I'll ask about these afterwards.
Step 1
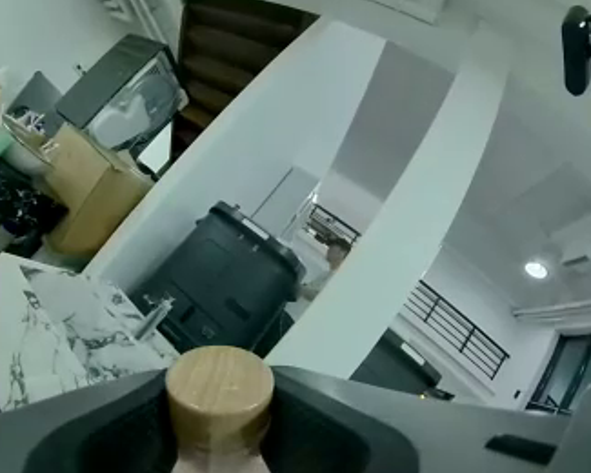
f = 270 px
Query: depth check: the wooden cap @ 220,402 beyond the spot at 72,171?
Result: No
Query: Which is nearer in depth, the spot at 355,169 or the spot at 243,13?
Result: The spot at 243,13
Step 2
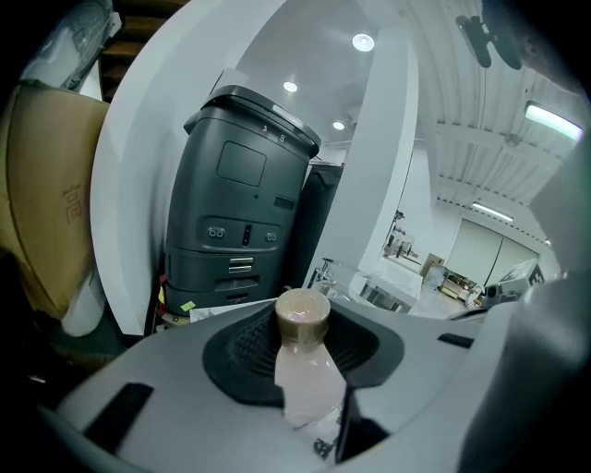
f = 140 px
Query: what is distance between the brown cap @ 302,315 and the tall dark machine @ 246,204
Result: 480 mm
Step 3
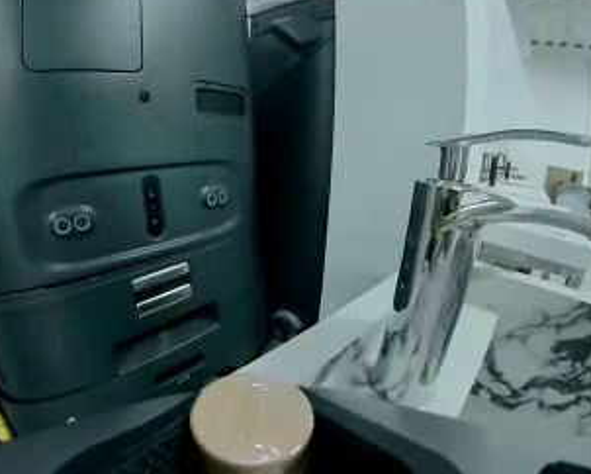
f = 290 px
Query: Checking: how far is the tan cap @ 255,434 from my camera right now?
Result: 75 mm
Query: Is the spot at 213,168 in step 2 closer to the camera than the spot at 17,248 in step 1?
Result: Yes
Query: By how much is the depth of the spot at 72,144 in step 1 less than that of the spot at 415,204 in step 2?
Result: 2845 mm
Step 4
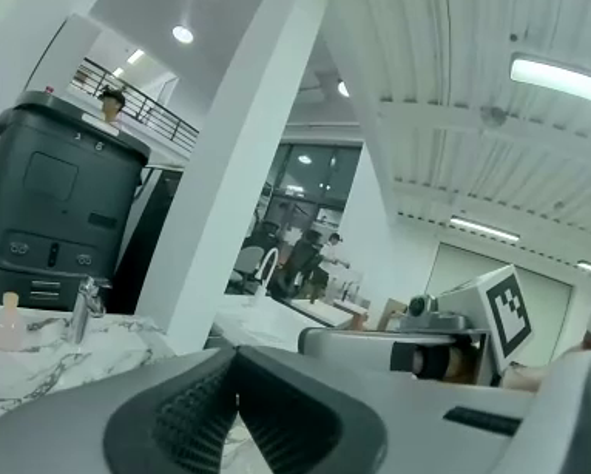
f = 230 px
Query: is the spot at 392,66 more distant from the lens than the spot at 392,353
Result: Yes
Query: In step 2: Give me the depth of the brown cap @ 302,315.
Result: 78 mm
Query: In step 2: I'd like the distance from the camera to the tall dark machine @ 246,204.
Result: 489 mm
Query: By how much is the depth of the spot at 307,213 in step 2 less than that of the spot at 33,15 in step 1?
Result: 618 mm
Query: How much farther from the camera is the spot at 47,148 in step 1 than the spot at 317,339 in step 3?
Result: 731 mm
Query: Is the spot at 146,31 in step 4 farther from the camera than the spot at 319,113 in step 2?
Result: No
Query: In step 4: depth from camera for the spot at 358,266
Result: 5143 mm
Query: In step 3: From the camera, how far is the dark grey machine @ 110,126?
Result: 324 mm
